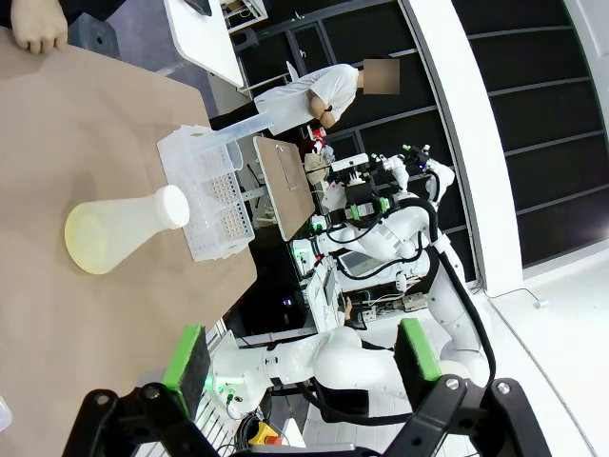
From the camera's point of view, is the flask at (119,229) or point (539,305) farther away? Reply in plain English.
Point (539,305) is deeper.
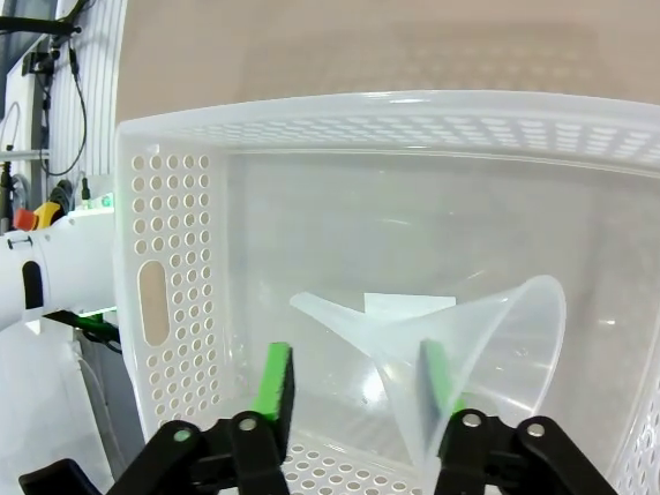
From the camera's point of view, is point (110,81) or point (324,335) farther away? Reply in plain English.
Point (110,81) is deeper.
